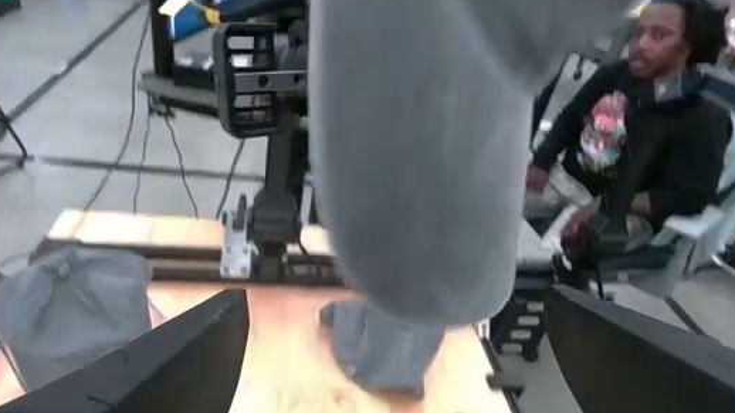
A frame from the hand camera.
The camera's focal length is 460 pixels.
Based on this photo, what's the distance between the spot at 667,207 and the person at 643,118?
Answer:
29.2 inches
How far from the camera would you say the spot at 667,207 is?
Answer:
57.9 inches
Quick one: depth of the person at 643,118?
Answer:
34.9 inches
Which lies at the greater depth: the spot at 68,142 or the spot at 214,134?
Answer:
the spot at 214,134
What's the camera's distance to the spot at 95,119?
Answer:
117.4 inches
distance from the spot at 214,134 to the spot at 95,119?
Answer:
30.6 inches
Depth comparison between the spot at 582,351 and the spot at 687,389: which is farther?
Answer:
the spot at 582,351
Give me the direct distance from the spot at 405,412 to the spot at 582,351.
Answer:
24.0 inches
